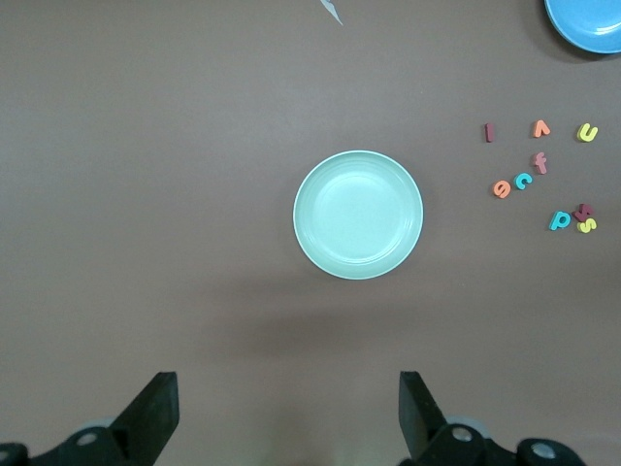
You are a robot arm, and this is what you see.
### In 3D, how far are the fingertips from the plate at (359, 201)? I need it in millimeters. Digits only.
445

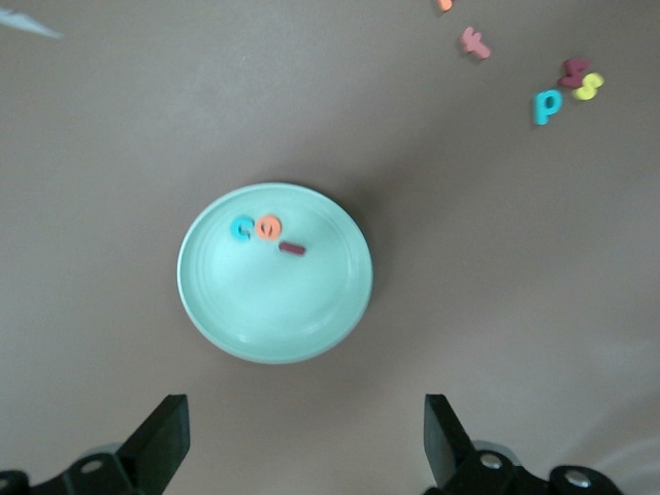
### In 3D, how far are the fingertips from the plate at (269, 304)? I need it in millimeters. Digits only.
278

